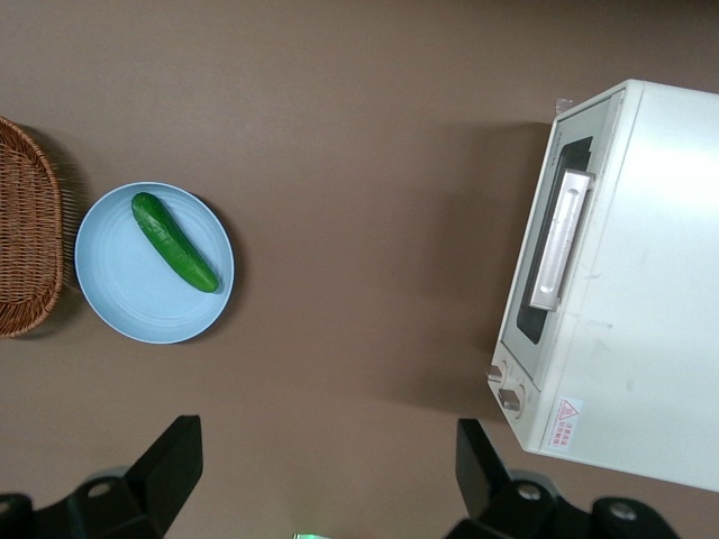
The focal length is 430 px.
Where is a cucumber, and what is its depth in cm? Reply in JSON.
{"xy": [174, 241], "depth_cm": 57.3}
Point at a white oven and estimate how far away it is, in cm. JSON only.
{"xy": [640, 281], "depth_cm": 38.8}
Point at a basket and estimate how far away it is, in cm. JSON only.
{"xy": [25, 230], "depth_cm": 61.3}
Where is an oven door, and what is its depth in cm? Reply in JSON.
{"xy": [548, 241], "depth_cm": 40.5}
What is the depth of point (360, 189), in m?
0.593
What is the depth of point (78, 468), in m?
0.680
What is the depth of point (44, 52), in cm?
57.9
